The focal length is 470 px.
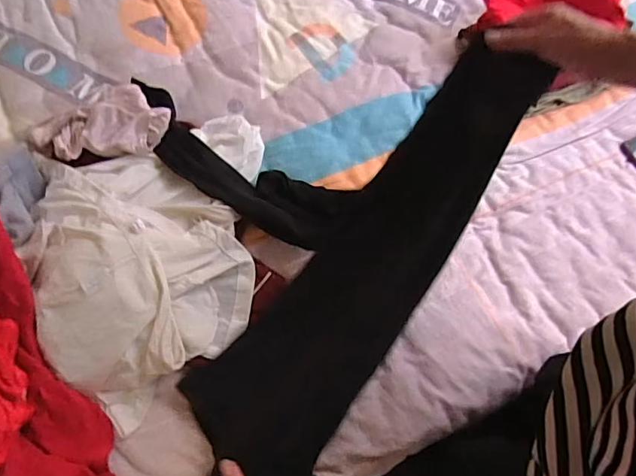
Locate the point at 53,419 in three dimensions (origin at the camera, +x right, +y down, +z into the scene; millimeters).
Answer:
(-311, 215, 538)

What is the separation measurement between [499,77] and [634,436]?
39.0 cm

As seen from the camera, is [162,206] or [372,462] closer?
[372,462]

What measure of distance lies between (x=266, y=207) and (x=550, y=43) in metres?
0.372

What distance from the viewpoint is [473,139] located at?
523 mm

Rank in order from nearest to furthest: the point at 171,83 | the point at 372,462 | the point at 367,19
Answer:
the point at 372,462 → the point at 171,83 → the point at 367,19

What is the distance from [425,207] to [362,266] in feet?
0.336

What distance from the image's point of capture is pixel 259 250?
0.670 m

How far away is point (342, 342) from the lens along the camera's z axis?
52.6 cm

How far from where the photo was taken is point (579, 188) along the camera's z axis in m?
0.737

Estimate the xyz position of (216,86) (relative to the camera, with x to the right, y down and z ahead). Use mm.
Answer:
(-164, -243, 768)

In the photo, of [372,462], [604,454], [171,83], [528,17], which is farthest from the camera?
[171,83]

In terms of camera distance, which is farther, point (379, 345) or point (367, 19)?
point (367, 19)

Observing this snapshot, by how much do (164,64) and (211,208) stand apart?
0.309m

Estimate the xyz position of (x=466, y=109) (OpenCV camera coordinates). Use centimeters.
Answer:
(16.7, -14.4, 53.7)

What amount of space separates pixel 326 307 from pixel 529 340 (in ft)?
0.933

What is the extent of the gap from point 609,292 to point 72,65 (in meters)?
0.888

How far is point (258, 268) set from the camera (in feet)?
2.075

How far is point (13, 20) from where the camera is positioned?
0.799m

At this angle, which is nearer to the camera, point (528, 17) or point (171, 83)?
point (528, 17)

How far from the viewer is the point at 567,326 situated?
0.638 m

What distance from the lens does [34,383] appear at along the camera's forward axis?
0.545m

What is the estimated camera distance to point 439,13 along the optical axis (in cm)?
86.8
